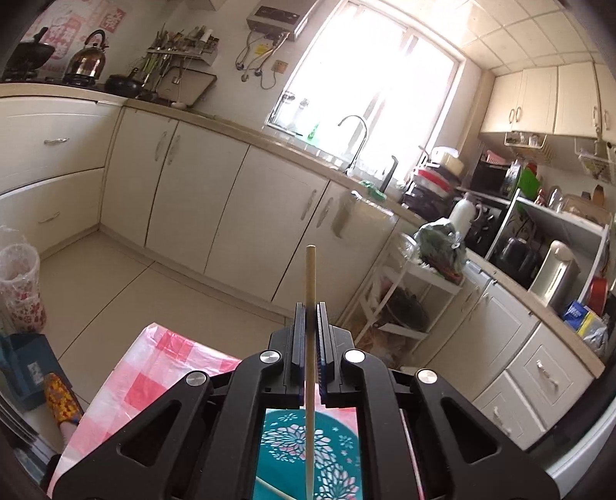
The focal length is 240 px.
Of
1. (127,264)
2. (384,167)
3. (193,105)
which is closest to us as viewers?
(127,264)

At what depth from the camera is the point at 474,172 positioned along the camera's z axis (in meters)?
1.09

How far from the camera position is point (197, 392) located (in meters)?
0.06

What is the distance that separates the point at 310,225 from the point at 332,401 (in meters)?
0.99

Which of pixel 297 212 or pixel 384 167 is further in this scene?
pixel 384 167

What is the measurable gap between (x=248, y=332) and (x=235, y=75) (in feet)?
5.11

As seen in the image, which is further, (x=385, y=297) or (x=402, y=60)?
(x=402, y=60)

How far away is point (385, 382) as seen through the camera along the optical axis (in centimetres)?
6.1

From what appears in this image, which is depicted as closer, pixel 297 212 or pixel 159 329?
pixel 159 329

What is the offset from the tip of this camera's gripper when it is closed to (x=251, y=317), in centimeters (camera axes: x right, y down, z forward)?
(-27.3, 30.6, 100.8)

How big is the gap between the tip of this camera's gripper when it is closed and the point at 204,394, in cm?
8.1

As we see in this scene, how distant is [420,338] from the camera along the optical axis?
1003 mm

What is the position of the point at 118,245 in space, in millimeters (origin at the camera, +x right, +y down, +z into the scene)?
(-1056, -26, 1029)

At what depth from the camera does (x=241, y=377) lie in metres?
0.07

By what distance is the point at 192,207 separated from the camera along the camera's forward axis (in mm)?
994

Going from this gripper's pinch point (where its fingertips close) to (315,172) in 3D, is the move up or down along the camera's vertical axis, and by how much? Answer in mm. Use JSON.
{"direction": "up", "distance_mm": 364}

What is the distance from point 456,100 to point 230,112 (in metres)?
1.68

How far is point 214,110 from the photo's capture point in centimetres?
127.0

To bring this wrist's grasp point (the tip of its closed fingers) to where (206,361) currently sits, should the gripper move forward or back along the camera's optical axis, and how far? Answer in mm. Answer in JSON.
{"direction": "forward", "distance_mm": 206}

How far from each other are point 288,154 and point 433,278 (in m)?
0.79

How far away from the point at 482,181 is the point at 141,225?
2.09m

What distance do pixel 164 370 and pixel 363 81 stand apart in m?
1.83

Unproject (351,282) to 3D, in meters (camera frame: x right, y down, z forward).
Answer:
(0.225, 0.161, 1.156)

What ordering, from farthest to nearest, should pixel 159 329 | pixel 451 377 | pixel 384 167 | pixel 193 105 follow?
pixel 384 167 → pixel 193 105 → pixel 451 377 → pixel 159 329

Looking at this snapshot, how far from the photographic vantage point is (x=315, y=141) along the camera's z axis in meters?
1.46

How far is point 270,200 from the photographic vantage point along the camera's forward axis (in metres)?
1.00

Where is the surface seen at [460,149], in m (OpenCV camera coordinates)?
(1.127, -0.733, 1.349)
